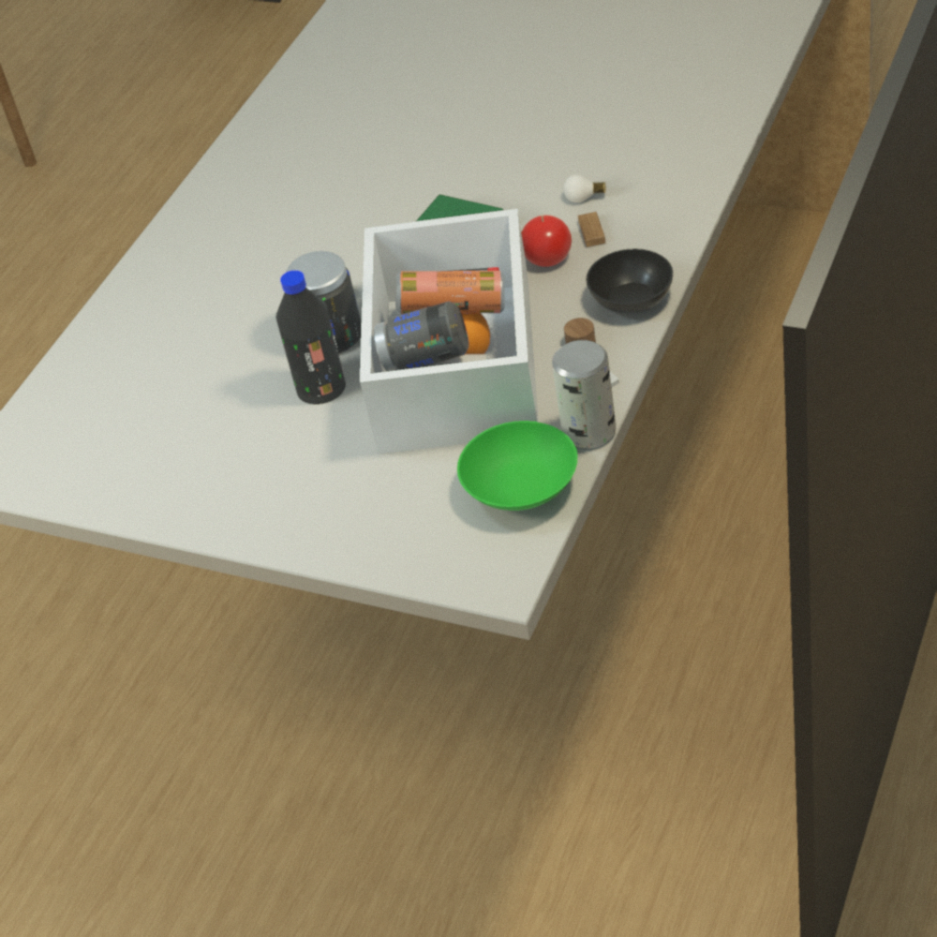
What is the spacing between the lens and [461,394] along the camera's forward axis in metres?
2.205

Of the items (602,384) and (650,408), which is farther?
(650,408)

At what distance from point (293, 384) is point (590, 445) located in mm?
417

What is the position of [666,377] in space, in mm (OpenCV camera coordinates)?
(346, -160, 3227)

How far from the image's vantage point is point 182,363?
2449 millimetres

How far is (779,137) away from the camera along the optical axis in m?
3.409

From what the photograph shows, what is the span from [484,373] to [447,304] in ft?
0.325

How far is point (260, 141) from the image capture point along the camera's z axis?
2797 millimetres

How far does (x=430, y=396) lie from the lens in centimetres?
220.6

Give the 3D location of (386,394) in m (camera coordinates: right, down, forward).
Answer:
(-0.098, -0.088, 2.203)

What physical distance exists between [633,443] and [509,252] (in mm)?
775

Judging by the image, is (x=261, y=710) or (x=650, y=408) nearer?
(x=261, y=710)

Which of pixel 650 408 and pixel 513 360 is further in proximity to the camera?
pixel 650 408

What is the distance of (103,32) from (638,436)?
1.937 m

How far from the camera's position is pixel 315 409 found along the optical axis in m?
2.345

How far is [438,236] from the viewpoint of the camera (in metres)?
2.399

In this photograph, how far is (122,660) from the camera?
9.630ft
